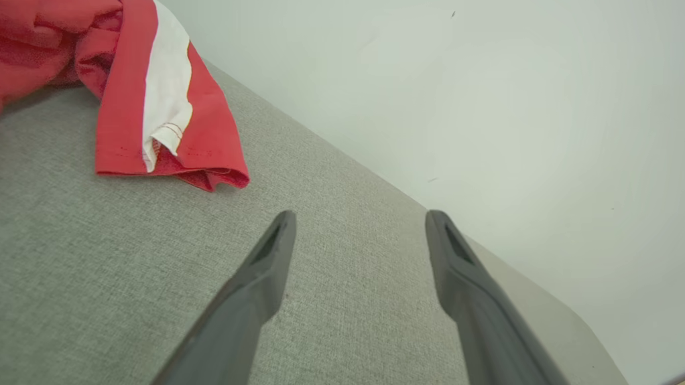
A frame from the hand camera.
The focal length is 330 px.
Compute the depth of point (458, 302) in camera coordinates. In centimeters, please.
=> It's about 7.6 cm away.
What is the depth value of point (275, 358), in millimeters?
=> Somewhere near 166 mm.
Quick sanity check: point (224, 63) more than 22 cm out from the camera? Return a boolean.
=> True
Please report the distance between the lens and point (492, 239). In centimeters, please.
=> The depth is 71.4 cm.
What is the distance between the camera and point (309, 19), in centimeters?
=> Looks like 50.6 cm.
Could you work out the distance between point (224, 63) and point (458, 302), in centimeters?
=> Straight line: 56.8 cm.
